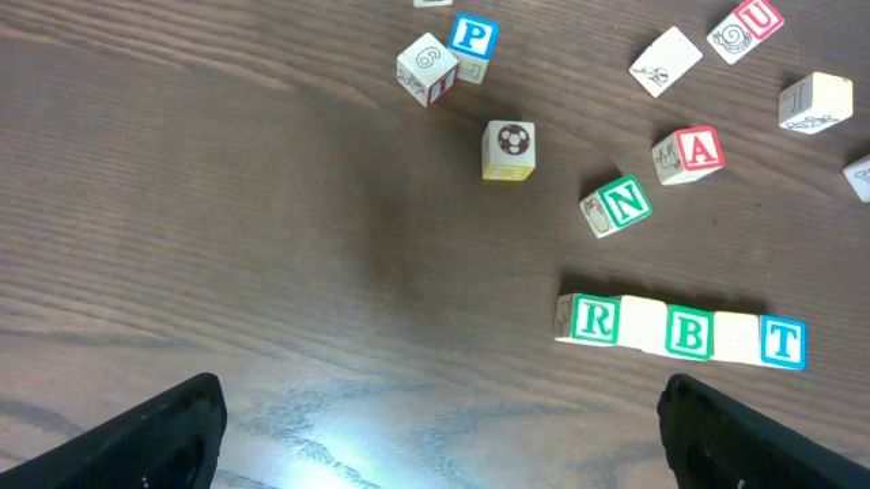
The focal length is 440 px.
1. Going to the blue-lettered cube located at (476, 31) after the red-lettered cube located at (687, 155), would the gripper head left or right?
left
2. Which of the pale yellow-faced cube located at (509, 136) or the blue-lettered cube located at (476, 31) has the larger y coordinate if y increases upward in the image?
the blue-lettered cube
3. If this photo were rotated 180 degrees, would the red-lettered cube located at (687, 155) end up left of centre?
yes
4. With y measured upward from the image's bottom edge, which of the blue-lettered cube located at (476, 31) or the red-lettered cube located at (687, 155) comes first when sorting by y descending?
the blue-lettered cube
